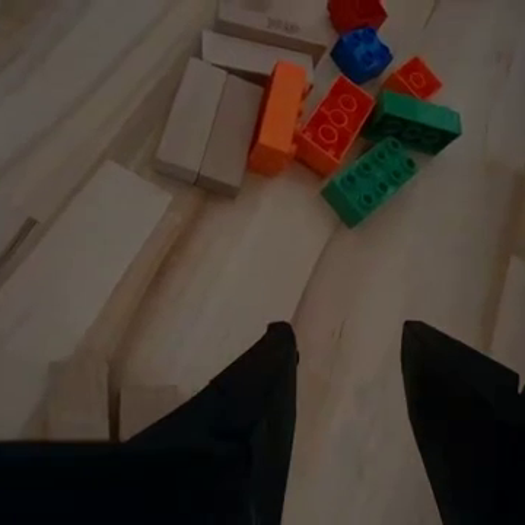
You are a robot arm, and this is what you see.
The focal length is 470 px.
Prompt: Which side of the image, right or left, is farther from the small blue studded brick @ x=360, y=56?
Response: left

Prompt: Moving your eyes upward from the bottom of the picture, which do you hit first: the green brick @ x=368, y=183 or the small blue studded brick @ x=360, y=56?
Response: the green brick

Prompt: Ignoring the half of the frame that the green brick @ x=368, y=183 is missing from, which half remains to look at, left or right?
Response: right

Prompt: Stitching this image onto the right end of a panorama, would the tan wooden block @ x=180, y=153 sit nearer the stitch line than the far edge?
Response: yes

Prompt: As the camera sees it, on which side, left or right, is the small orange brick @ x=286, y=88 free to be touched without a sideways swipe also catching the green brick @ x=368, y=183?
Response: left

